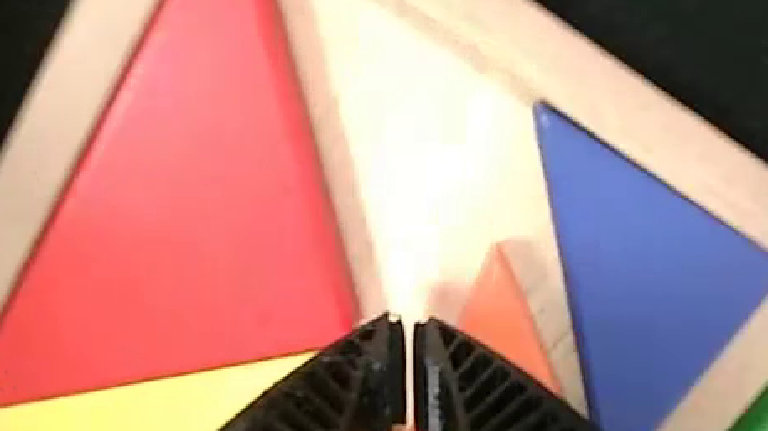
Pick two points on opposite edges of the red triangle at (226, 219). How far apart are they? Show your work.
Physical span ≈ 4.7 cm
Endpoints: (87, 148), (351, 284)
Span in pixels = sqrt((351 - 87)^2 + (284 - 148)^2) = 297 px
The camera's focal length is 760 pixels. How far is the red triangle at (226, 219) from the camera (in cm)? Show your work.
Distance from the camera = focal length * physical span / span in pixels = 760 * 4.7 / 297 = 12.0 cm
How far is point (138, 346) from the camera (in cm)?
13.1
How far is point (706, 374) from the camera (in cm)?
13.1
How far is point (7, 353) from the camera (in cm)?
13.1
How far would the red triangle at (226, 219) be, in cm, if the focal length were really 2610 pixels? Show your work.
Distance from the camera = focal length * physical span / span in pixels = 2610 * 4.7 / 297 = 41.3 cm
